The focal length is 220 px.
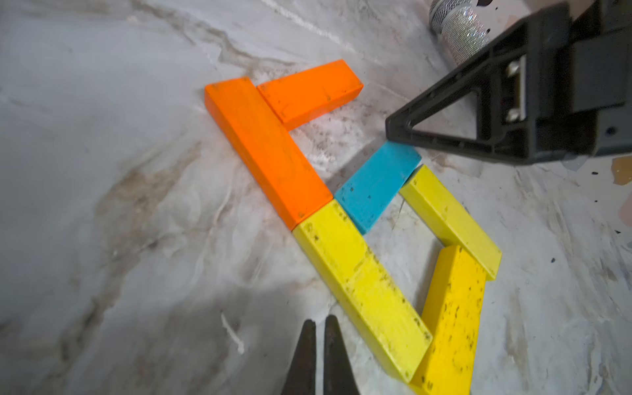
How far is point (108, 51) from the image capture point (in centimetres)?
12.3

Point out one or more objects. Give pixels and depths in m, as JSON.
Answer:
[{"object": "yellow bottom plank", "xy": [451, 325], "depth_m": 0.128}, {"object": "blue bar", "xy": [375, 184], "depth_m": 0.146}, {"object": "yellow side plank", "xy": [451, 218], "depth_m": 0.164}, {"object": "orange top bar", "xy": [307, 92], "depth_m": 0.153}]

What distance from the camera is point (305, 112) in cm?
14.6

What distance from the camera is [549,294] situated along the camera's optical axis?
0.202 metres

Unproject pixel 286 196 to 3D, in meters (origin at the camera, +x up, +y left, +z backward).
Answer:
(0.004, 0.014, -0.117)

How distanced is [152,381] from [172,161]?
0.090 meters

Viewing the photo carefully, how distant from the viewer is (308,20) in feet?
0.691

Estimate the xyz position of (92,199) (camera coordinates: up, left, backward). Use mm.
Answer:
(2, 95, -96)

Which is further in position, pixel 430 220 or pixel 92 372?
pixel 430 220

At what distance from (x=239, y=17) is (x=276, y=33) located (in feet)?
0.098

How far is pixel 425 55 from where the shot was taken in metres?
0.287

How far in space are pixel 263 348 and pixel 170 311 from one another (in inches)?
1.67

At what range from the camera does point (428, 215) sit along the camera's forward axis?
167 mm

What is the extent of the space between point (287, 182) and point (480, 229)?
0.515 ft

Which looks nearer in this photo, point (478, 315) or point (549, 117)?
point (549, 117)

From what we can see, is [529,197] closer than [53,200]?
No

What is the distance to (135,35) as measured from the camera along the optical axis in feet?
0.436

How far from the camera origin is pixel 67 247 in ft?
0.286
